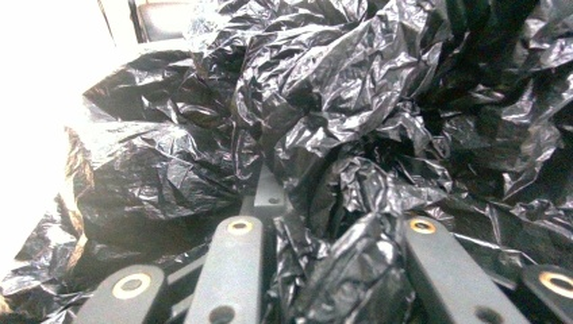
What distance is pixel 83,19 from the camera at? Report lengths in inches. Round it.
roughly 45 inches
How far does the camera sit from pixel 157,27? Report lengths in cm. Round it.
roughly 102 centimeters
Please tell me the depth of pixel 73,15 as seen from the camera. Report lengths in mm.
roughly 1141 millimeters
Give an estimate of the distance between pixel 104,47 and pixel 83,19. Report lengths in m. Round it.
roughly 0.12 meters
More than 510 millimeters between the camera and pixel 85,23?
yep
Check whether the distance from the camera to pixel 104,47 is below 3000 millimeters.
yep
